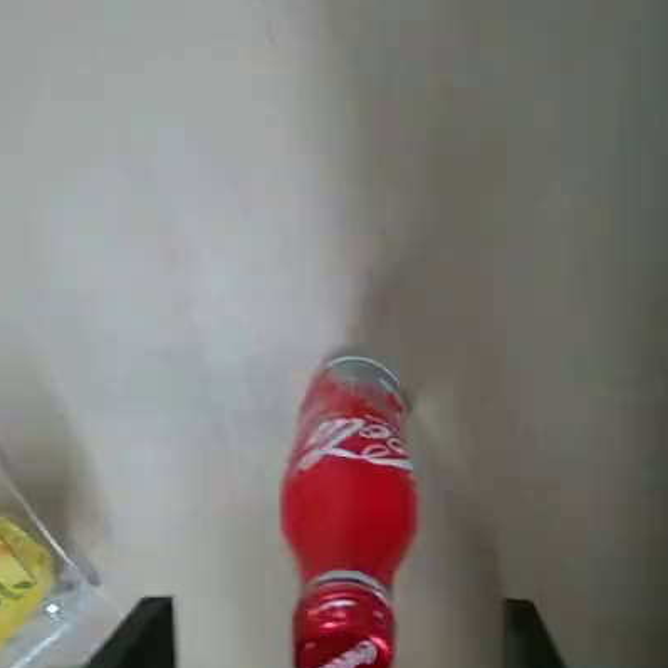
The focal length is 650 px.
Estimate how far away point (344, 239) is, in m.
0.312
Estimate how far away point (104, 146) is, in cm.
29.6
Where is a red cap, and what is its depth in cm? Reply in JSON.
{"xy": [344, 640], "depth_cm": 17.4}
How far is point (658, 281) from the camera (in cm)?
31.8
